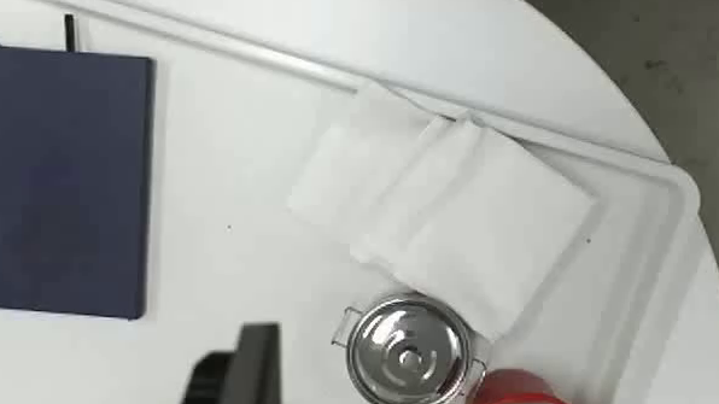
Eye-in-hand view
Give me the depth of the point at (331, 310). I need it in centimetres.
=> 74.1
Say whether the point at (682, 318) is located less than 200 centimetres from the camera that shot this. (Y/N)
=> Y
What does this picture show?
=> A top-down view of a white tray on a white table, holding a folded white cloth, a round shiny metal container, part of a red object and a dark blue flat item, with a dark gripper part at the bottom edge.
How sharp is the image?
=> It is a little soft overall, and the dark part at the bottom edge is blurry.
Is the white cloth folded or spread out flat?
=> Folded
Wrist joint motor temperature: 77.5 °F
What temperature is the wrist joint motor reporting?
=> 77.5 °F
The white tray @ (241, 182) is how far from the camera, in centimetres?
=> 73.0
